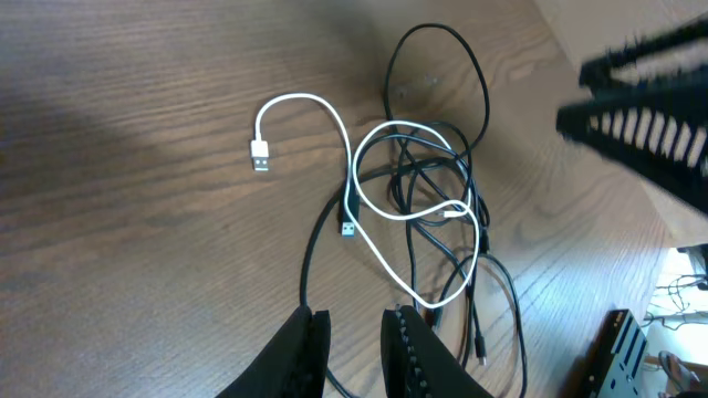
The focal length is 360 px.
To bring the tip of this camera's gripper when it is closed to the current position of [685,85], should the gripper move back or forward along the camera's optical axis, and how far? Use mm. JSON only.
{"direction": "forward", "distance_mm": 46}

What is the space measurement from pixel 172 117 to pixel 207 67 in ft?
0.200

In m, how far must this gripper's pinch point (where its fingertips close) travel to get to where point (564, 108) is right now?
0.154

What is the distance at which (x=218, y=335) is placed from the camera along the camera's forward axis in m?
0.256

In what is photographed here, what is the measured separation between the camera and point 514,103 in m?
0.584

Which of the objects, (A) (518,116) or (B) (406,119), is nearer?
(B) (406,119)

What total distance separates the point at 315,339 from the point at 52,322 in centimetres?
21.7

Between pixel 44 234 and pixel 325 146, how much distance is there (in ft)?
0.741

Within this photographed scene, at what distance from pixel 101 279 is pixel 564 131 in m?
0.289

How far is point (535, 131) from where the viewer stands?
592mm

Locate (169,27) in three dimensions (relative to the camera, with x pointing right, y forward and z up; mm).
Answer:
(-163, 310, 150)

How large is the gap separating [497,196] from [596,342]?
9.94 inches

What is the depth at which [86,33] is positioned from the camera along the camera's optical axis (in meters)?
0.273

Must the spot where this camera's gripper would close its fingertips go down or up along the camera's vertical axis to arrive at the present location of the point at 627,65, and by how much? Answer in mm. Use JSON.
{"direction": "up", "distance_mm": 108}

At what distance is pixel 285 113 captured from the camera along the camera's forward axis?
1.133 feet

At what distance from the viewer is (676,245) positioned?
75.8 cm

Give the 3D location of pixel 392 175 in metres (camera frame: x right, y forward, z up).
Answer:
(0.038, 0.393, 0.026)

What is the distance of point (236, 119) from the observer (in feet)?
1.036

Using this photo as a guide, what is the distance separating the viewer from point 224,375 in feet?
0.820

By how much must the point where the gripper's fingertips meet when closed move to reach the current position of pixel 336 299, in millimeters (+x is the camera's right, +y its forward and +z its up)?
(-16, 218, -53)

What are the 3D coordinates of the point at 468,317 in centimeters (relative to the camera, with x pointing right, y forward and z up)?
(12.0, 38.6, -12.7)

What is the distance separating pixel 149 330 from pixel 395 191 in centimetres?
25.2

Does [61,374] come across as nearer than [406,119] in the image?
Yes

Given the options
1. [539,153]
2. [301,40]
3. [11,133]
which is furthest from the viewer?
[539,153]

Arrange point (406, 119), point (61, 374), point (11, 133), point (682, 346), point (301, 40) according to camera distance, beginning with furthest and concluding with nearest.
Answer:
point (682, 346), point (406, 119), point (301, 40), point (11, 133), point (61, 374)

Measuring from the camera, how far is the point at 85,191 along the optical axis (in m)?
0.241

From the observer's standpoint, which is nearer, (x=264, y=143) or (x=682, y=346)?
(x=264, y=143)
